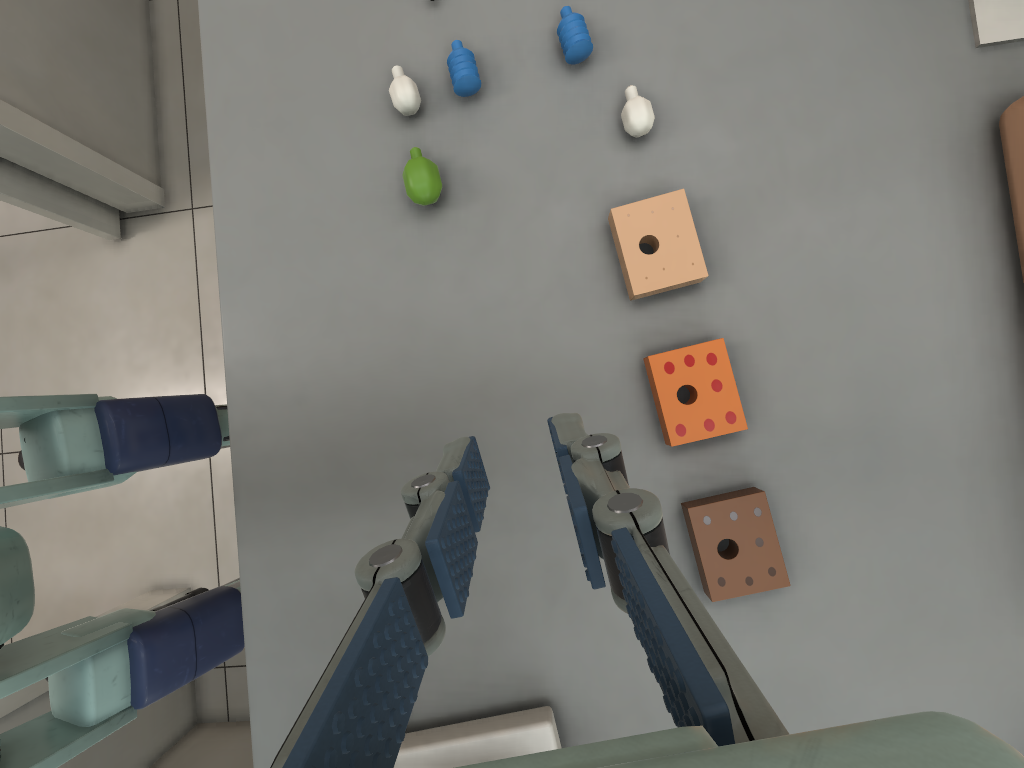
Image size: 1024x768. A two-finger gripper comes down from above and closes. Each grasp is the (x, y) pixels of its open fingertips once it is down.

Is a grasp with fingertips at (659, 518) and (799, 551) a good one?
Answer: Yes

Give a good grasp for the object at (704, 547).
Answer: [[673, 552], [788, 527]]

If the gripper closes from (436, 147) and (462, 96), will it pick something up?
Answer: No

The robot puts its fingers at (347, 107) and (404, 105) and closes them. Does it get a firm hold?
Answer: No

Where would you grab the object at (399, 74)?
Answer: [[379, 99], [437, 95]]

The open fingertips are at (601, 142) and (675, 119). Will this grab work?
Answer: Yes

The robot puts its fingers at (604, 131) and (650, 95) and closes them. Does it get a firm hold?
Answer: Yes

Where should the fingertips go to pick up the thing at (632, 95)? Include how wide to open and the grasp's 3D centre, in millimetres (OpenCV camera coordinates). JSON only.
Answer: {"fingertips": [[603, 126], [665, 106]], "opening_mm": 39, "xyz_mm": [75, -165, 281]}

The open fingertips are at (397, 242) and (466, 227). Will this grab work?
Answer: No

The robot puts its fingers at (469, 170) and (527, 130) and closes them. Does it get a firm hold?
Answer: No

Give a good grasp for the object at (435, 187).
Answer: [[391, 188], [459, 176]]

